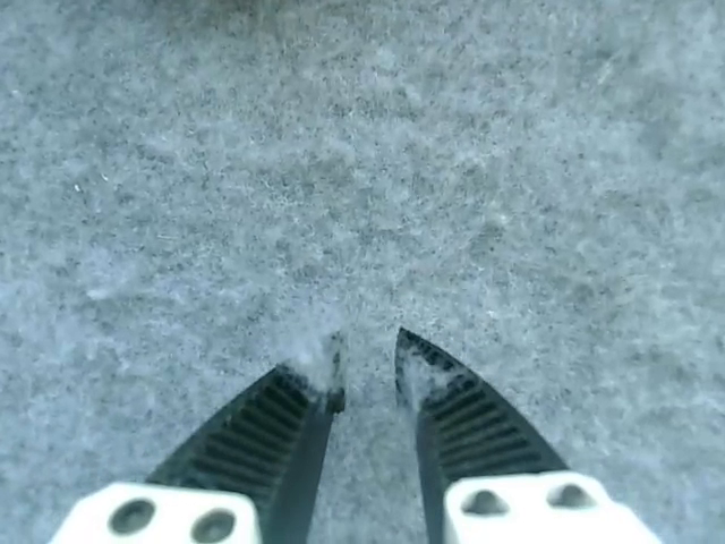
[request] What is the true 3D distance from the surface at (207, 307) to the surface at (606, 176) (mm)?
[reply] Around 113 mm.
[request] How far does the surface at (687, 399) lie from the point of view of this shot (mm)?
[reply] The camera is 130 mm from the surface at (687, 399).
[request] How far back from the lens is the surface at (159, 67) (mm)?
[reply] The depth is 147 mm.
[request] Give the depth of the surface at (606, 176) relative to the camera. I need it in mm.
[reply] Close to 136 mm.
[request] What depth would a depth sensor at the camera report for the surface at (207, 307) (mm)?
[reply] Roughly 140 mm.
